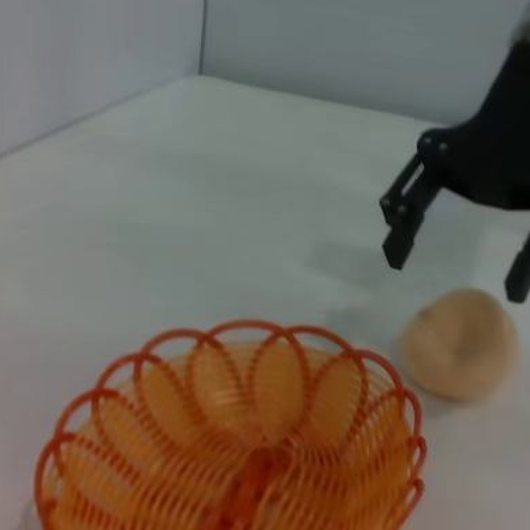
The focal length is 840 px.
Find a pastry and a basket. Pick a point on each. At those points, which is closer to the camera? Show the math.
Pastry: at (460, 343), depth ≈ 44.8 cm
Basket: at (233, 459), depth ≈ 38.3 cm
Depths: 38.3 < 44.8
Closer: basket
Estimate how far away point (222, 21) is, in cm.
95.6
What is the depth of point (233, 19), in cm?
95.2
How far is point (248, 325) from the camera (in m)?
0.47
